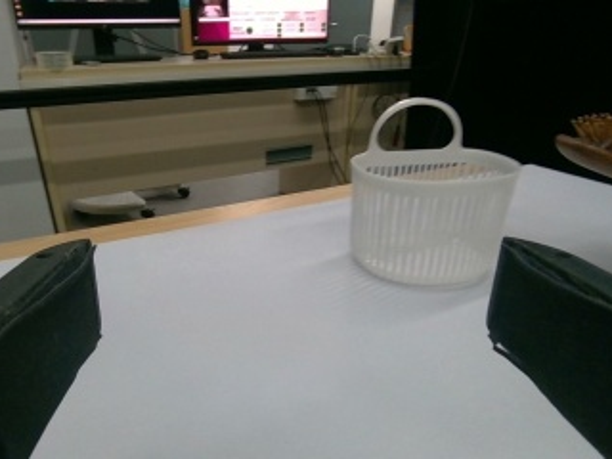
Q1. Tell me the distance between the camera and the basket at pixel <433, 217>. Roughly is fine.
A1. About 32 cm

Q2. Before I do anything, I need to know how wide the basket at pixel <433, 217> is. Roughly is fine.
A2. About 13 cm

